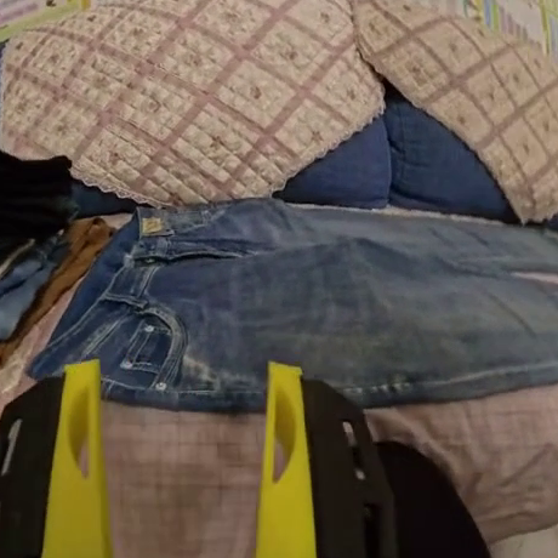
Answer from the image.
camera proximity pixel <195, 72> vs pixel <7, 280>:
pixel <7, 280>
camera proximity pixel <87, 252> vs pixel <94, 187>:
pixel <87, 252>
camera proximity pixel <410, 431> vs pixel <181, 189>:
pixel <410, 431>
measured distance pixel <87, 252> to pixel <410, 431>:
740 mm
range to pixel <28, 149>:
879 mm
